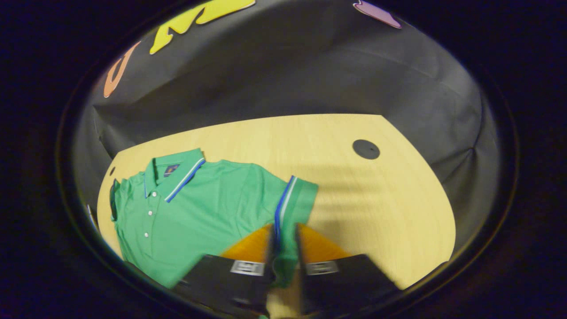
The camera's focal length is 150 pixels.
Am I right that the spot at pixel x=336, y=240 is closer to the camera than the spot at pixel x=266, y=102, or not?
yes
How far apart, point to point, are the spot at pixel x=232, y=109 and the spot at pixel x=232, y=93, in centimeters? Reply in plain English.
From the spot at pixel x=232, y=109 to the spot at pixel x=232, y=93 it is 5.5 centimetres.
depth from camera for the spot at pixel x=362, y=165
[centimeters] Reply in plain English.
In camera coordinates, the spot at pixel x=362, y=165 has a depth of 22.5 centimetres.
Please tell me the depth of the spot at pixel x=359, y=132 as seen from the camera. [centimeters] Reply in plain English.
The spot at pixel x=359, y=132 lies at roughly 29.2 centimetres from the camera.
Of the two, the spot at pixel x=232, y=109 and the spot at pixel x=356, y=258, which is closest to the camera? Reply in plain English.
Comparing how far the spot at pixel x=232, y=109 and the spot at pixel x=356, y=258 are from the camera, the nearer is the spot at pixel x=356, y=258.
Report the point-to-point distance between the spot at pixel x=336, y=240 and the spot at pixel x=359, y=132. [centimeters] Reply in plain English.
The Euclidean distance from the spot at pixel x=336, y=240 to the spot at pixel x=359, y=132 measures 27.2 centimetres.
